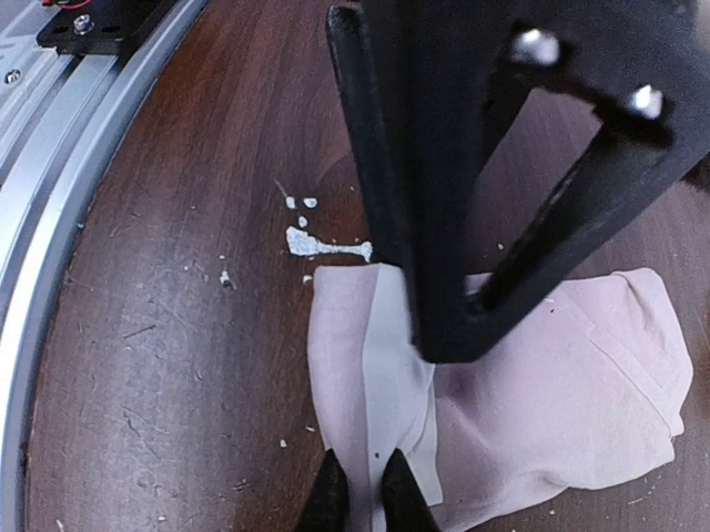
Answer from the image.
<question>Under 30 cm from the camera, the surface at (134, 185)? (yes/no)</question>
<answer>yes</answer>
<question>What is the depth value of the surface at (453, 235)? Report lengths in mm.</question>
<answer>62 mm</answer>
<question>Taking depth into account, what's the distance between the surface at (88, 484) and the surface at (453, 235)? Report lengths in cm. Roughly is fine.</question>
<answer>13 cm</answer>
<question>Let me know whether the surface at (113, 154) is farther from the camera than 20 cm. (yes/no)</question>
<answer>no</answer>
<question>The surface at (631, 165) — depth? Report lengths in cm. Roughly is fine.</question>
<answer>5 cm</answer>
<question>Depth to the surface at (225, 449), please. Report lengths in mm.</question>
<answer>101 mm</answer>
